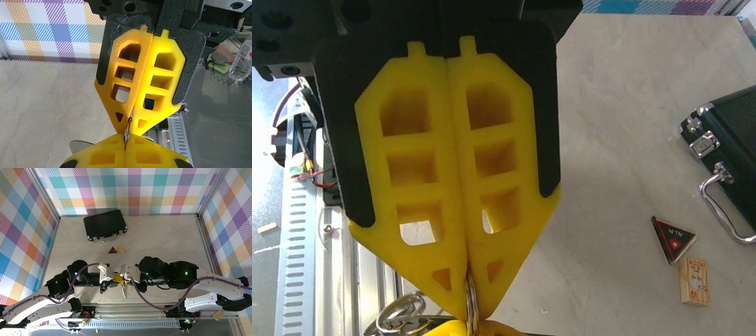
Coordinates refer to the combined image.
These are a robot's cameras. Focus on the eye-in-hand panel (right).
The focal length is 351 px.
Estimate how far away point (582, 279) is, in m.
0.439
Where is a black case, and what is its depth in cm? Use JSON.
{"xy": [731, 161], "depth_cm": 48.6}
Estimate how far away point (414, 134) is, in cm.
7.3
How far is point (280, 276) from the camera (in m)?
0.393
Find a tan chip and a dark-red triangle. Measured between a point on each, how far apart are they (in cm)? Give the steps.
Tan chip: at (694, 281), depth ≈ 44.3 cm
Dark-red triangle: at (672, 238), depth ≈ 47.1 cm
Gap across the image ≈ 5.4 cm
Depth gap = 47.1 - 44.3 = 2.8 cm
Straight-line distance = sqrt(gap across the image^2 + depth gap^2) = sqrt(5.4^2 + 2.8^2) = 6.1 cm
